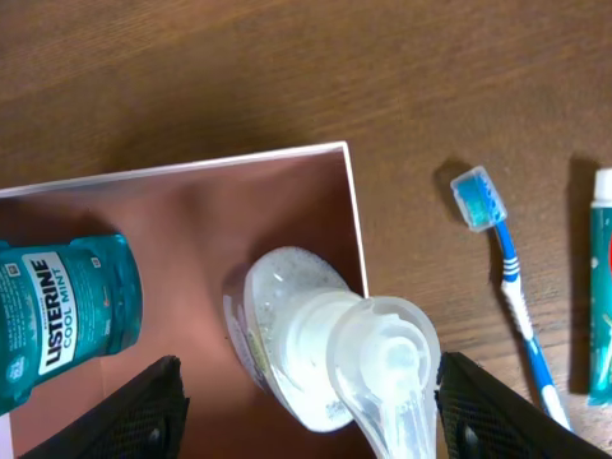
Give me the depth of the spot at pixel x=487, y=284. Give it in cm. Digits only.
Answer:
26.4
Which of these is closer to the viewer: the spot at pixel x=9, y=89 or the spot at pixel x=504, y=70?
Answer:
spot at pixel x=504, y=70
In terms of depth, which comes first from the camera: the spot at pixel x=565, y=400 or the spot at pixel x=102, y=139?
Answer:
spot at pixel x=565, y=400
